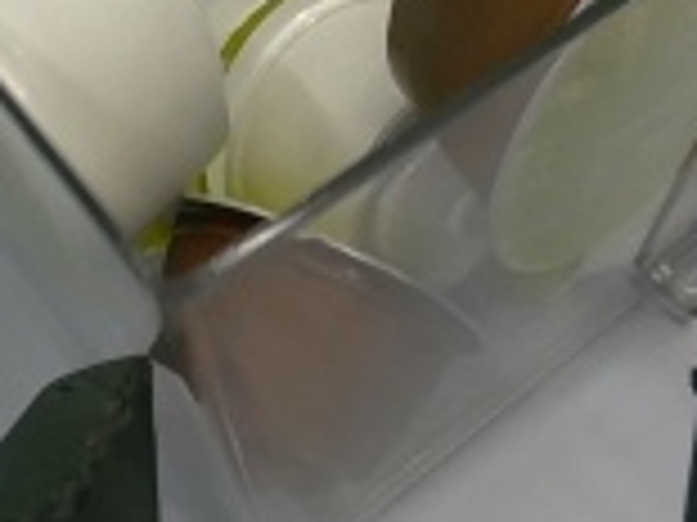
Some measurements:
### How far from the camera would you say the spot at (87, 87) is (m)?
0.125 m

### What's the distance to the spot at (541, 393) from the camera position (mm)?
181 mm

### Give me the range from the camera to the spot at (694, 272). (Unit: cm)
19.3 cm

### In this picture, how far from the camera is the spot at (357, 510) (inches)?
6.3 in

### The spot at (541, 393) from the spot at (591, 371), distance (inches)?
0.4 in

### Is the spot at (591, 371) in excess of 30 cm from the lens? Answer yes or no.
no

